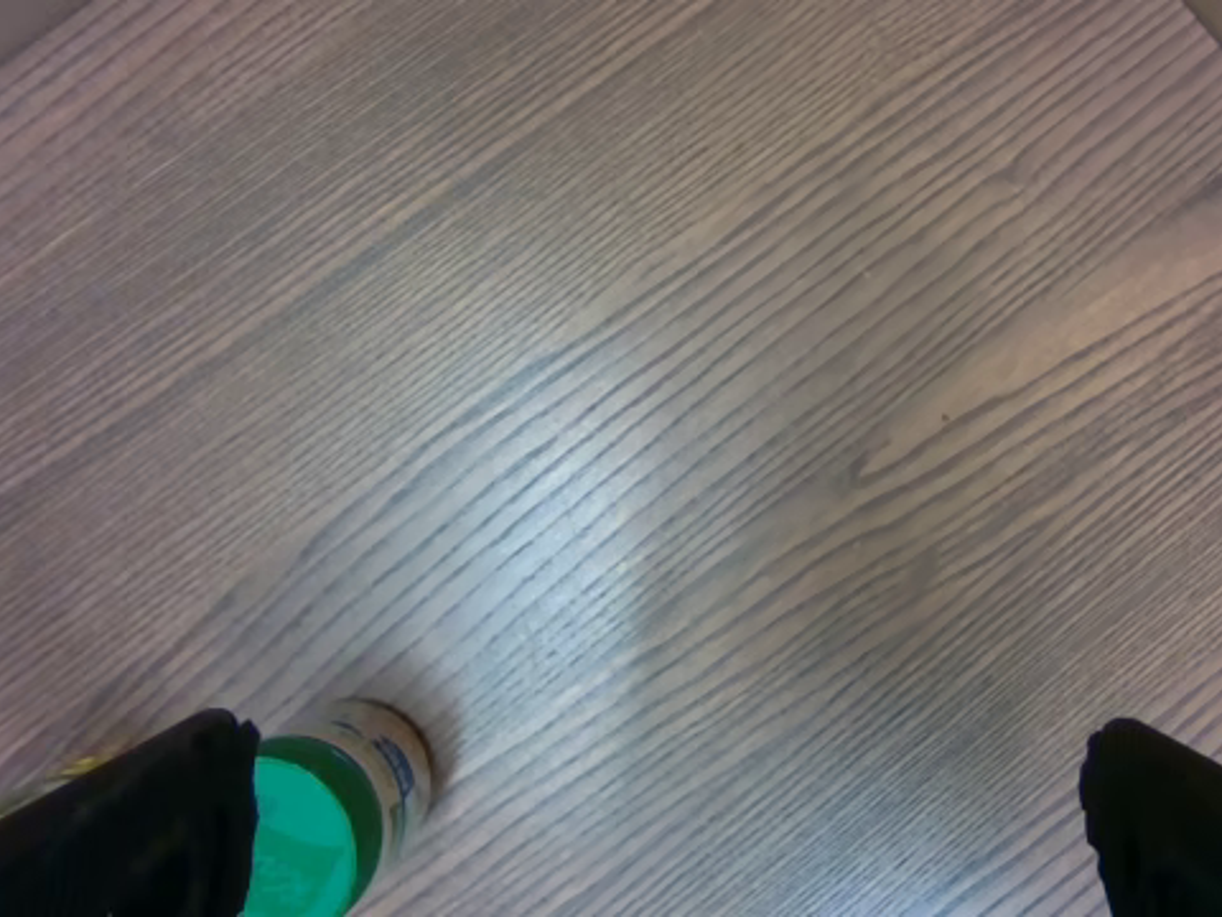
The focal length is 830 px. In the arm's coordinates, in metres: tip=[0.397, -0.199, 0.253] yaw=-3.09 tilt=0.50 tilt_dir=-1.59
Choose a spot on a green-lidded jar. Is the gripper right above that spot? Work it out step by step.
Green-lidded jar: at (344, 767)
Spot straight below the gripper: (669, 580)
Offset right in the image ≈ -0.109 m
Offset up in the image ≈ -0.058 m
Image right, in the arm's axes = (cos(yaw), sin(yaw)) = (cos(-3.09), sin(-3.09)) = (-0.999, -0.052)
Image up, in the arm's axes = (-sin(yaw), cos(yaw)) = (0.052, -0.999)
Move = offset right × image right + offset up × image up = -0.109 × (-0.999, -0.052) + (-0.058) × (0.052, -0.999) = (0.106, 0.064) m
New position = tip + move = (0.397, -0.199) + (0.106, 0.064) = (0.503, -0.135) m
Length of the move = √(0.106² + 0.064²) = 0.124 m
Lined up (within 0.02 m)? 0.124 ≥ 0.02, so no
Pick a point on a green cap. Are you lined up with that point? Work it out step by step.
Green cap: at (304, 857)
Spot straight below the gripper: (669, 580)
Offset right in the image ≈ -0.117 m
Offset up in the image ≈ -0.083 m
Image right, in the arm's axes = (cos(yaw), sin(yaw)) = (cos(-3.09), sin(-3.09)) = (-0.999, -0.052)
Image up, in the arm's axes = (-sin(yaw), cos(yaw)) = (0.052, -0.999)
Move = offset right × image right + offset up × image up = -0.117 × (-0.999, -0.052) + (-0.083) × (0.052, -0.999) = (0.113, 0.089) m
New position = tip + move = (0.397, -0.199) + (0.113, 0.089) = (0.510, -0.110) m
Length of the move = √(0.113² + 0.089²) = 0.144 m
Lined up (within 0.02 m)? 0.144 ≥ 0.02, so no
